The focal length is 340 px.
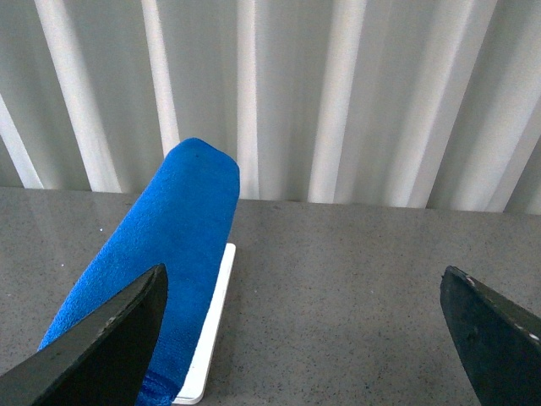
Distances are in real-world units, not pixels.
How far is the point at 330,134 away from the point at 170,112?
282mm

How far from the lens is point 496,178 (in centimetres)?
63.0

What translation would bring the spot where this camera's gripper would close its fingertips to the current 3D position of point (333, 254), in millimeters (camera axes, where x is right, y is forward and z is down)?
(93, 447, 54)

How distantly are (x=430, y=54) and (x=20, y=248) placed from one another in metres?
0.727

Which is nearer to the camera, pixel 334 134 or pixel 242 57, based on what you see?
pixel 242 57

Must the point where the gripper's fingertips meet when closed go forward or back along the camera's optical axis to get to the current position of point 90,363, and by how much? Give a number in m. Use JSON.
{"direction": "back", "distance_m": 0.037}

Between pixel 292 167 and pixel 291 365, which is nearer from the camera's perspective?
pixel 291 365

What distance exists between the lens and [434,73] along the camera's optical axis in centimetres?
54.6

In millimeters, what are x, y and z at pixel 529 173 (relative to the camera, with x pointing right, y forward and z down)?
(505, 652, -66)

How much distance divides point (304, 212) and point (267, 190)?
0.280 ft

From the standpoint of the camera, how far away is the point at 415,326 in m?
0.431

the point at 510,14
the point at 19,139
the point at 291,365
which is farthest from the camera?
the point at 19,139

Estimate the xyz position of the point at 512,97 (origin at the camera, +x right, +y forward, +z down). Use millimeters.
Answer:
(405, 558, -184)

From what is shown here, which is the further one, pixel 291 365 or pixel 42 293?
pixel 42 293

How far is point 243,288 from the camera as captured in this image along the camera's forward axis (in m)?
0.475

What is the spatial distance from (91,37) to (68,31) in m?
0.031

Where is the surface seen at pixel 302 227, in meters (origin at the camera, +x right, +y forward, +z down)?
(0.058, 0.612, 0.035)

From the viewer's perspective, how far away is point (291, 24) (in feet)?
1.700

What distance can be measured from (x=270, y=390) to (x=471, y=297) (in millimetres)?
319

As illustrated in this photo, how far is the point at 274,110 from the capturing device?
0.585m

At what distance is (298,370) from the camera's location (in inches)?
14.72

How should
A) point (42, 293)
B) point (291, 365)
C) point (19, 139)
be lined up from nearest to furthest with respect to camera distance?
point (291, 365) < point (42, 293) < point (19, 139)

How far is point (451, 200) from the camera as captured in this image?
70.0cm

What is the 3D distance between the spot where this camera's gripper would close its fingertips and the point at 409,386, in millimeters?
341

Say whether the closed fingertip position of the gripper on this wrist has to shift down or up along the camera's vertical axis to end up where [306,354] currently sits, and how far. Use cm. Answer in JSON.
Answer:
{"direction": "down", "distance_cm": 14.9}

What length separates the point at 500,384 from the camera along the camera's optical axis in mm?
78

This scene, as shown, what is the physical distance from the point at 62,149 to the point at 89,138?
10.3cm
